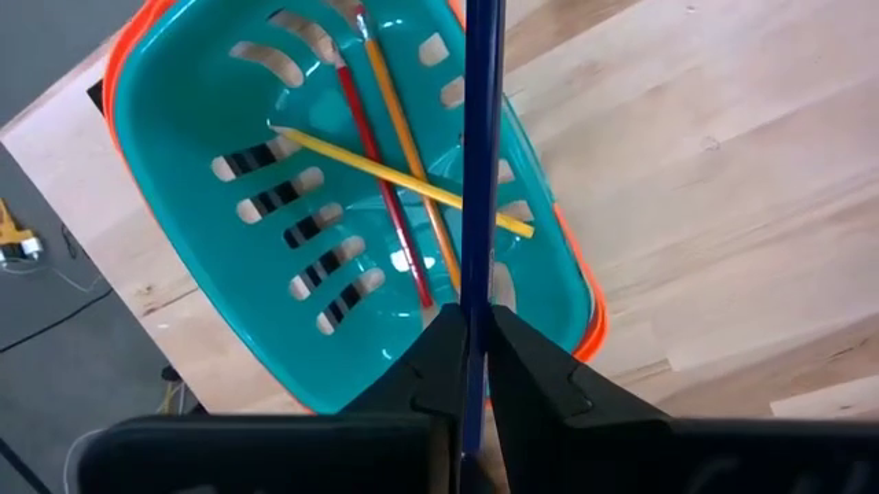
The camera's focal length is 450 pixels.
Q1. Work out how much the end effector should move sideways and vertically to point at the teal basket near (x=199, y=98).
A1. 13.5 centimeters left / 5.2 centimeters up

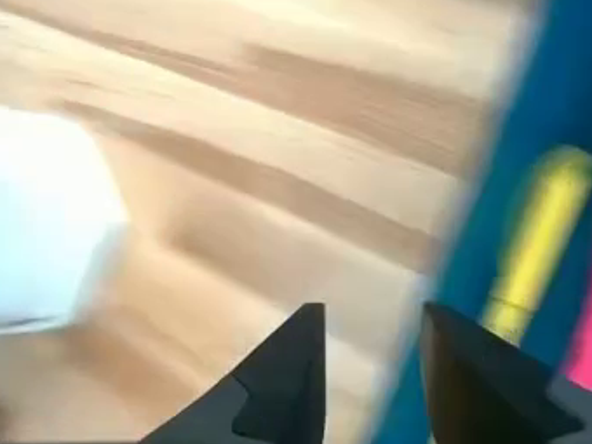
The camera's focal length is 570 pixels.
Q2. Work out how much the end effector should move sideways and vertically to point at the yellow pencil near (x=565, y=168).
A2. 8.0 centimeters right / 0.3 centimeters up

